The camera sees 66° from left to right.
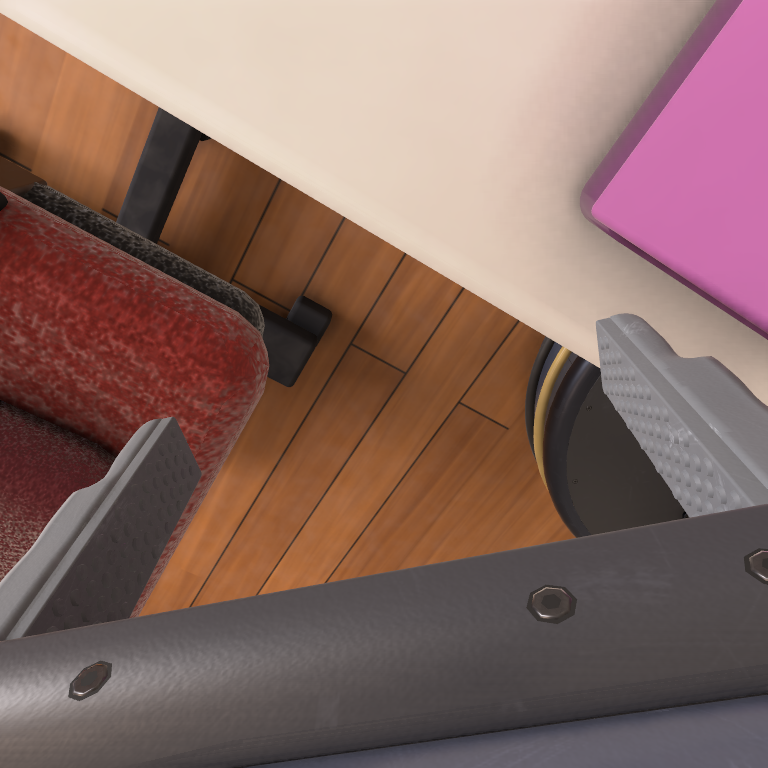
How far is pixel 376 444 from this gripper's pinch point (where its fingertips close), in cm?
104.9

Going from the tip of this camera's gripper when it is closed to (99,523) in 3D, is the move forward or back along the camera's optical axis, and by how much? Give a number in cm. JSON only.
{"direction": "back", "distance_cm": 3.6}

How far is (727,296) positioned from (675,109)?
78mm

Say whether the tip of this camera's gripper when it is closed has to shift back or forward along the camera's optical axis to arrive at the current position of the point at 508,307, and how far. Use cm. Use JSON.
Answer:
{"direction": "forward", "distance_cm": 9.5}

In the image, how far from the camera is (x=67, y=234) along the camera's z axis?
430 millimetres

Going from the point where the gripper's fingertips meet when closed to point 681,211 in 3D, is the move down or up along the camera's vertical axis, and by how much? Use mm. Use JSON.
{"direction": "up", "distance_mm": 47}

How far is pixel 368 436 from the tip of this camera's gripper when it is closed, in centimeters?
103.9

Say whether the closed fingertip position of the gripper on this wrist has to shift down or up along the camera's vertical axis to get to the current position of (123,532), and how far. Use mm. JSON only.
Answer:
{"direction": "down", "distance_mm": 27}

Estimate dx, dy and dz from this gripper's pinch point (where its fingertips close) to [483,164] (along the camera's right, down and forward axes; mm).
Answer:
(37, -87, 64)

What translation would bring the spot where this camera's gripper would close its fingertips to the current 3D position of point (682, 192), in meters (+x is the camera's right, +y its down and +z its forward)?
(0.075, -0.053, -0.007)

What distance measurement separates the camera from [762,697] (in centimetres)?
4.7

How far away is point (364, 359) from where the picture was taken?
3.653 feet

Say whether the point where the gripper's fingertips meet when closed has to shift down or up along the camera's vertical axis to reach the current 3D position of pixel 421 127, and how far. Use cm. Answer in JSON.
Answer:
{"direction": "up", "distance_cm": 9.8}

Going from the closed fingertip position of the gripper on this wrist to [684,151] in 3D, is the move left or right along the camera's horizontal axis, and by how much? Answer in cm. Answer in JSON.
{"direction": "right", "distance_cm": 7.9}

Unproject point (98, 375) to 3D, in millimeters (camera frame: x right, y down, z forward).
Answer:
(-209, -6, 432)

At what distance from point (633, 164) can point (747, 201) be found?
56 mm

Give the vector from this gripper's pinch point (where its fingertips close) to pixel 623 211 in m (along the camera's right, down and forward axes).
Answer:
(0.069, -0.054, 0.013)

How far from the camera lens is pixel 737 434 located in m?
0.09

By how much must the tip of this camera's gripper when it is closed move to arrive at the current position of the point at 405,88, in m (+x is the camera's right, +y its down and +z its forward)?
(0.008, -0.110, 0.053)

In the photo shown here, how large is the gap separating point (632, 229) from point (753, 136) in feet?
0.11
